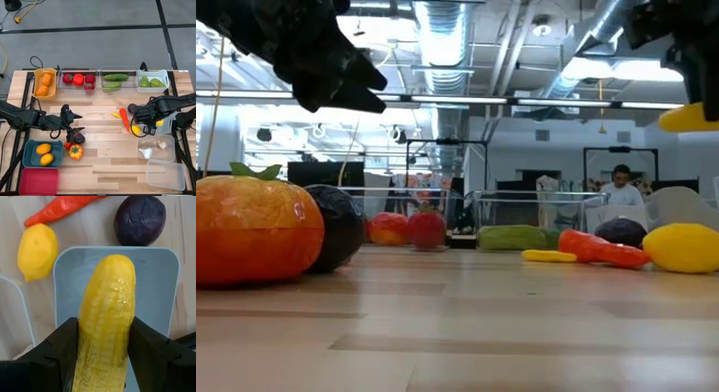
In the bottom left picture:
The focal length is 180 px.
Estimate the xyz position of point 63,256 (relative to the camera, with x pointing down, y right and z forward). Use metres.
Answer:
(-0.036, -0.034, 0.166)

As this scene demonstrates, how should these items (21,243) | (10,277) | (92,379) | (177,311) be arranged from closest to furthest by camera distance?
(92,379) → (21,243) → (10,277) → (177,311)

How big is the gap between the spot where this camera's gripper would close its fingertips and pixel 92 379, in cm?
3.1

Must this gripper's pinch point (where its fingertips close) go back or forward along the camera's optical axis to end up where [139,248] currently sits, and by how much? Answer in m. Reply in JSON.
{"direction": "forward", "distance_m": 0.070}

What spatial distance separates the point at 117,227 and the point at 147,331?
0.542ft

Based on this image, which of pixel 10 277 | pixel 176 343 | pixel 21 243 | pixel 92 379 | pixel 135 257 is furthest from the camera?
pixel 135 257

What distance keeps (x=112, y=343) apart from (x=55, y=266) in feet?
0.349

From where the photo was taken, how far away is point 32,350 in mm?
63

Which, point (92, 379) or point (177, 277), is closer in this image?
point (92, 379)

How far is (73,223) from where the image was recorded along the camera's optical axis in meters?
0.232

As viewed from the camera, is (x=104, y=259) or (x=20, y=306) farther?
(x=20, y=306)

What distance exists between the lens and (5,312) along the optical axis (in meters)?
0.240

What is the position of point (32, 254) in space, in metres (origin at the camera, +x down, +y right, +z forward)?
(-0.044, -0.072, 0.189)

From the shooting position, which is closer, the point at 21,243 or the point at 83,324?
the point at 83,324

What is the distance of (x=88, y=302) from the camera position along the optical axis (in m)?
0.093

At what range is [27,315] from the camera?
25.0 centimetres

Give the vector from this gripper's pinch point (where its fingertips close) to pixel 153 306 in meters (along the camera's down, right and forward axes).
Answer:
(-0.003, 0.072, 0.129)

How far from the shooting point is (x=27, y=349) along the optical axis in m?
0.256

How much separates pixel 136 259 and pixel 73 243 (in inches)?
3.69

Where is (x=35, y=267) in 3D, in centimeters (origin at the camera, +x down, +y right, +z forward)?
(-3.0, -7.1, 19.5)

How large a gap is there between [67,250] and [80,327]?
0.293 ft

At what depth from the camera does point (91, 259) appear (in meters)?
0.248

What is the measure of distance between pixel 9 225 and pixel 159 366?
22.7 cm

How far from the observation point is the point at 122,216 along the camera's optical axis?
209mm

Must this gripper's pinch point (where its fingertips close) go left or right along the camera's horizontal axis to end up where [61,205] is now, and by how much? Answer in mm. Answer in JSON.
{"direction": "left", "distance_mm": 44}

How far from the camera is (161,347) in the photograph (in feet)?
0.224

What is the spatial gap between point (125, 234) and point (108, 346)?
0.160 metres
